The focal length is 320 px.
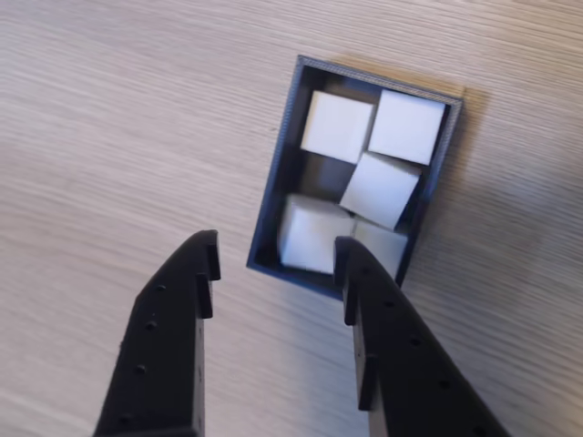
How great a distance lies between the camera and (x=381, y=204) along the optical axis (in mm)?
132

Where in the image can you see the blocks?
[337, 126]

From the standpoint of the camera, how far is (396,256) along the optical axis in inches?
5.26

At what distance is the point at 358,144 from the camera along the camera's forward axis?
0.134 metres
